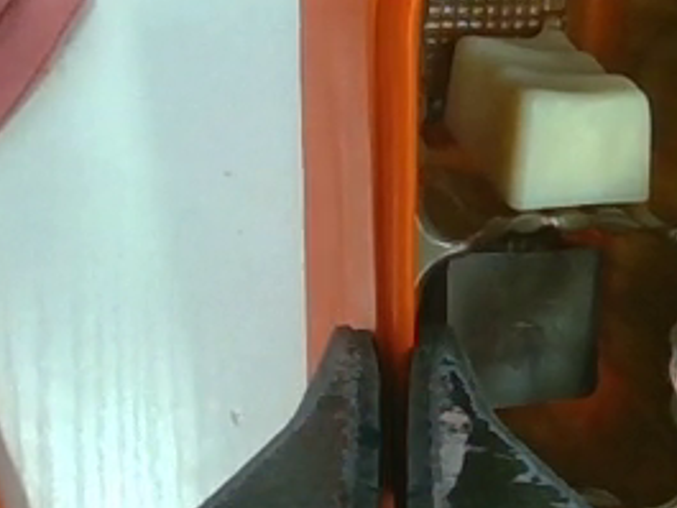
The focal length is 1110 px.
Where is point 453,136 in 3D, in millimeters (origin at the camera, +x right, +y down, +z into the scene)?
(18, -18, 169)

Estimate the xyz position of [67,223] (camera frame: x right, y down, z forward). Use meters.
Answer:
(-0.063, -0.007, 0.265)

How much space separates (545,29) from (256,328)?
12.0cm

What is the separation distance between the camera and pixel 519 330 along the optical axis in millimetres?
167

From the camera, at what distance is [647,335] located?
17.9 cm

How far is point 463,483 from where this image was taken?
0.091m

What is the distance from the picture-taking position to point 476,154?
0.162 m

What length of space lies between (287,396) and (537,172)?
12.8cm

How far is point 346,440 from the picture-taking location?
10.2cm

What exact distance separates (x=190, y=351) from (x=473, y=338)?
113 millimetres

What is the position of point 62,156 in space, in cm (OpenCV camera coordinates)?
(-6.5, -2.3, 26.6)

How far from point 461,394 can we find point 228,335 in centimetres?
15.4

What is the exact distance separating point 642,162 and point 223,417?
139 millimetres

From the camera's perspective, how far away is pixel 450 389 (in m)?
0.116

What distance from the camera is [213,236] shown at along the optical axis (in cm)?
26.6

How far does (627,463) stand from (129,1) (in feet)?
0.534

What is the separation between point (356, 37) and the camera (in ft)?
0.429

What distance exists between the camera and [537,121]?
14.9cm
